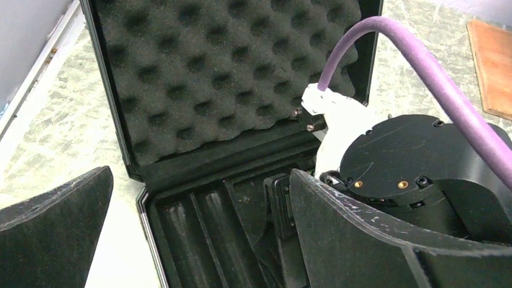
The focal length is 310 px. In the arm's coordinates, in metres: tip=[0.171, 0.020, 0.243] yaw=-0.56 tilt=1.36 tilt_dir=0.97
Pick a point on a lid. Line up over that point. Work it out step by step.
Lid: pixel (216, 35)
Spot straight below the gripper: (169, 241)
Gap right in the picture ≈ 0.025 m
Gap up in the picture ≈ 0.184 m
Picture right, in the arm's axes = (cos(yaw), sin(yaw)) = (cos(-0.56), sin(-0.56)) = (0.847, -0.531)
Picture up, in the arm's axes = (-sin(yaw), cos(yaw)) = (0.531, 0.847)
Move = gap right × picture right + gap up × picture up = 0.025 × (0.847, -0.531) + 0.184 × (0.531, 0.847) = (0.119, 0.143) m
New position = tip + move = (0.171, 0.020) + (0.119, 0.143) = (0.290, 0.163) m
Length of the move = √(0.119² + 0.143²) = 0.186 m
Lined up before the move (within 0.02 m)? 0.186 ≥ 0.02, so no
